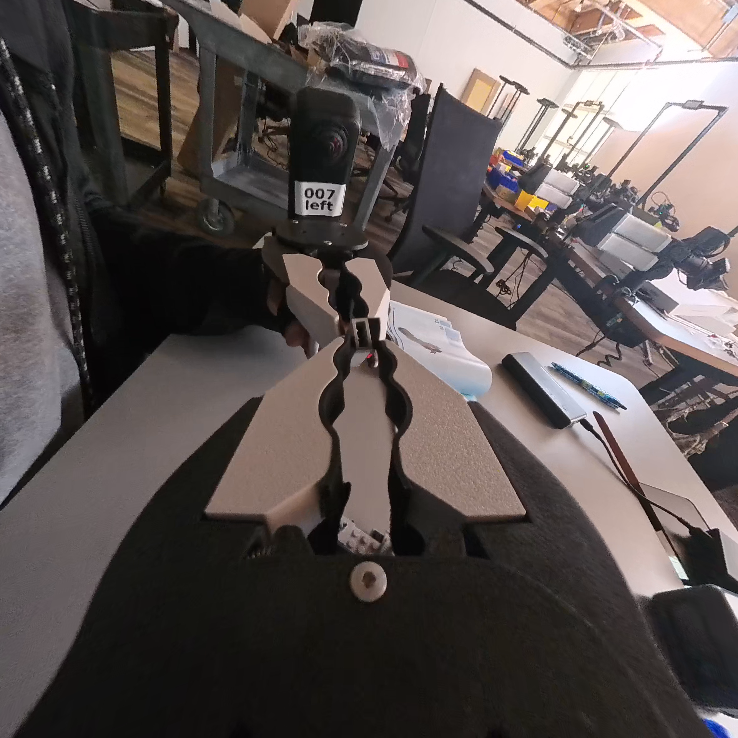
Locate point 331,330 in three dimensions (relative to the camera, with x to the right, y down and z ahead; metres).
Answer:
(-0.021, -0.021, 0.171)

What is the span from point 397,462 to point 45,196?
26.1 cm

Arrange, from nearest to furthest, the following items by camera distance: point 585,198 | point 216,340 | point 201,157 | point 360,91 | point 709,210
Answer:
1. point 216,340
2. point 360,91
3. point 585,198
4. point 201,157
5. point 709,210

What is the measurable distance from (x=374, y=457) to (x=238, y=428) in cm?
22.3

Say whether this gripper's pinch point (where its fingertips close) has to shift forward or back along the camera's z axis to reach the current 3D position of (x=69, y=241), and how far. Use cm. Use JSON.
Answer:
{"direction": "forward", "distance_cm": 5.5}

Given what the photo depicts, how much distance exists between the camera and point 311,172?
0.745 feet

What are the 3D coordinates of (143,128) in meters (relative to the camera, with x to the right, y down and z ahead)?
(-1.733, -1.848, 2.376)

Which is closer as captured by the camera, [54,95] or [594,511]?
[54,95]

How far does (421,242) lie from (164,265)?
974mm

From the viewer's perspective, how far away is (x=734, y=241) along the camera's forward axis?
10.388ft

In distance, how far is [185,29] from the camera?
4470 mm

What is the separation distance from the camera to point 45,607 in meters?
0.16

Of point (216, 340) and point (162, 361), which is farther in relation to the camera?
point (216, 340)

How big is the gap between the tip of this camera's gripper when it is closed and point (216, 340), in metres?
0.23

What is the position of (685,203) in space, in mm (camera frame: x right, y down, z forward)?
(3686, -1924, 3601)

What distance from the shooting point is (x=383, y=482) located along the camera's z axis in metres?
0.28

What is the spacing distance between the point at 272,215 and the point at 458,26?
224.48 inches

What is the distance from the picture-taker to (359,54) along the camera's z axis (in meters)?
1.21

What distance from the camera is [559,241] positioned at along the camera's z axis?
137.0 cm

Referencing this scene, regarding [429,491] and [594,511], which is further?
[594,511]

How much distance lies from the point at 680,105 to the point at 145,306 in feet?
17.34

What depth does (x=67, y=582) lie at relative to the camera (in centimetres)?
16.9

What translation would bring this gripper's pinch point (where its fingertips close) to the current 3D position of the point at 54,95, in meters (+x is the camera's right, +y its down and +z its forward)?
(-0.178, -0.141, 0.024)

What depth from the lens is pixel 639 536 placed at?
35.1 centimetres

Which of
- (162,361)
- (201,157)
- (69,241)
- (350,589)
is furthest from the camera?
(201,157)

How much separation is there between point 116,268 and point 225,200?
5.744 ft

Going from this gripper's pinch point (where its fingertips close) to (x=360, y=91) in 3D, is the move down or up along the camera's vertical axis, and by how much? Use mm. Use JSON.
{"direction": "up", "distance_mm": 1161}
